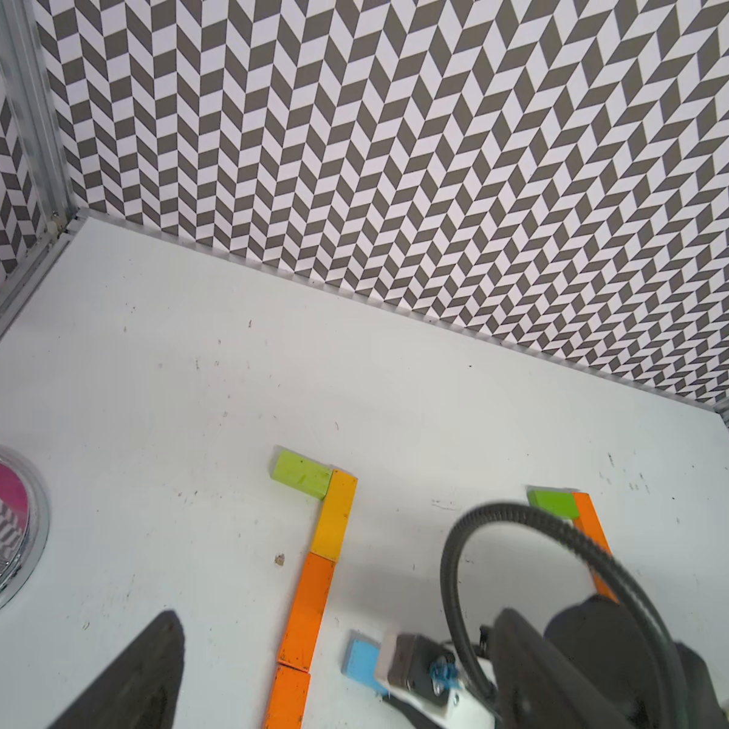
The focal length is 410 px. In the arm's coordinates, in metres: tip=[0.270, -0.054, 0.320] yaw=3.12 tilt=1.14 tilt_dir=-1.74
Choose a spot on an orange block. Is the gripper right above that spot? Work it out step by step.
Orange block: at (299, 644)
Spot straight below the gripper: (206, 690)
Gap right in the image ≈ 0.072 m
Gap up in the image ≈ 0.032 m
Image right, in the arm's axes = (cos(yaw), sin(yaw)) = (cos(3.12), sin(3.12)) = (-1.000, 0.022)
Image up, in the arm's axes = (-sin(yaw), cos(yaw)) = (-0.022, -1.000)
Move = gap right × image right + gap up × image up = 0.072 × (-1.000, 0.022) + 0.032 × (-0.022, -1.000) = (-0.073, -0.030) m
Goal = tip + move = (0.270, -0.054) + (-0.073, -0.030) = (0.197, -0.084) m
Length of the move = √((-0.073)² + (-0.030)²) = 0.079 m
Lined up (within 0.02 m)? 0.079 ≥ 0.02, so no
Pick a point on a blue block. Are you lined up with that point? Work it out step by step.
Blue block: at (359, 661)
Spot straight below the gripper: (206, 690)
Gap right in the image ≈ 0.132 m
Gap up in the image ≈ 0.022 m
Image right, in the arm's axes = (cos(yaw), sin(yaw)) = (cos(3.12), sin(3.12)) = (-1.000, 0.022)
Image up, in the arm's axes = (-sin(yaw), cos(yaw)) = (-0.022, -1.000)
Move = gap right × image right + gap up × image up = 0.132 × (-1.000, 0.022) + 0.022 × (-0.022, -1.000) = (-0.132, -0.019) m
Goal = tip + move = (0.270, -0.054) + (-0.132, -0.019) = (0.138, -0.073) m
Length of the move = √((-0.132)² + (-0.019)²) = 0.133 m
Lined up (within 0.02 m)? 0.133 ≥ 0.02, so no
